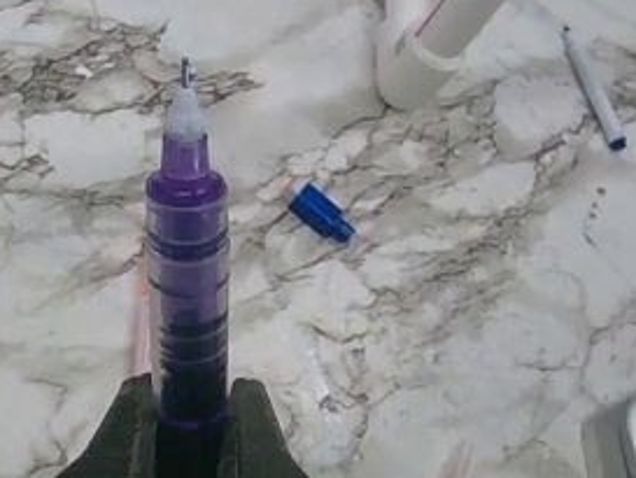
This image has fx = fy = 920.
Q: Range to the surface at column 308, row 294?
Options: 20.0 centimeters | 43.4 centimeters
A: 43.4 centimeters
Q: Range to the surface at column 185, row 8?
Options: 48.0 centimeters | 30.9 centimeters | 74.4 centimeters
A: 48.0 centimeters
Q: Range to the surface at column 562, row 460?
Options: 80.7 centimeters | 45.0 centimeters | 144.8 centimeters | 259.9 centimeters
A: 45.0 centimeters
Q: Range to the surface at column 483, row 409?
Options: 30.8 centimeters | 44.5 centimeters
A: 44.5 centimeters
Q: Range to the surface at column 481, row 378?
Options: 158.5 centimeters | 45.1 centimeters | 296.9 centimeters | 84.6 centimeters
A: 45.1 centimeters
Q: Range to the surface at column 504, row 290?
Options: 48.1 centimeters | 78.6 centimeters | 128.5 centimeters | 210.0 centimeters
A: 48.1 centimeters
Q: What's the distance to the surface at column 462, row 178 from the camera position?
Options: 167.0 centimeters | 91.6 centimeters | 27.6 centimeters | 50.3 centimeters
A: 50.3 centimeters
